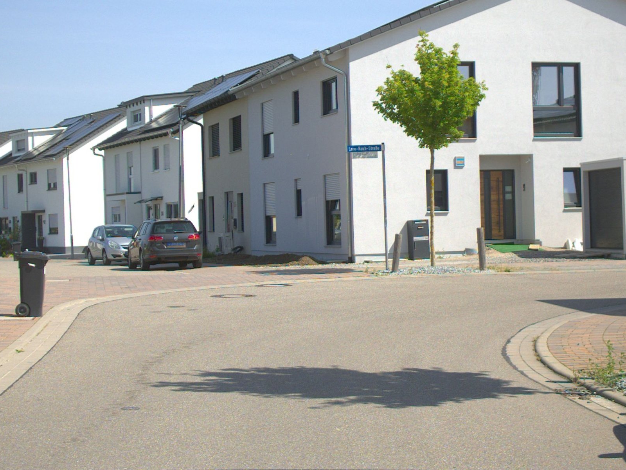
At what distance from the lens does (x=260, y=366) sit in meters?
13.8

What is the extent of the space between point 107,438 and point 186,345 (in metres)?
6.63

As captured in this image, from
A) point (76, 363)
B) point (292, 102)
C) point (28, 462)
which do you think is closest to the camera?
point (28, 462)

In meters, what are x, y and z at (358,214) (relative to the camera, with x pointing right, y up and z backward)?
(1.29, 0.59, -38.04)

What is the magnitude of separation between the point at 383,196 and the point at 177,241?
5934 millimetres

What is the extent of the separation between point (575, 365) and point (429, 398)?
271 cm

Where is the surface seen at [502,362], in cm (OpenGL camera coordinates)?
(201, -134, -1424)

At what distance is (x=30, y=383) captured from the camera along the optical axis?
12256 mm

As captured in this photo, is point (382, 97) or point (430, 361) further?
point (382, 97)

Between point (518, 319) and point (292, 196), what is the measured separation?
25.6 meters

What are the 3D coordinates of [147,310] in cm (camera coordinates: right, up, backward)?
(-262, -118, -2124)

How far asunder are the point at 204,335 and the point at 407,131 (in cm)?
2183

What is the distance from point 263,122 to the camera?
159ft

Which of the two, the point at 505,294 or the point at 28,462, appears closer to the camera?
the point at 28,462

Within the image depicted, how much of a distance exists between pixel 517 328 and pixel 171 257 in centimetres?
2028

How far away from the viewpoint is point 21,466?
819 cm

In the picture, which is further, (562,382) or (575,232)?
(575,232)

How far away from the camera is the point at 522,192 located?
4050 cm

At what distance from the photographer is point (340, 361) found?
14.2 m

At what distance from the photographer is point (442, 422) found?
1012cm

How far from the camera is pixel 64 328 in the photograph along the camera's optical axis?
1820 centimetres

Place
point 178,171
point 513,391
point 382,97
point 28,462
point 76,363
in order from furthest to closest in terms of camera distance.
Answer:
point 178,171 → point 382,97 → point 76,363 → point 513,391 → point 28,462

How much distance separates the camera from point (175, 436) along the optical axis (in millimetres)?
9371
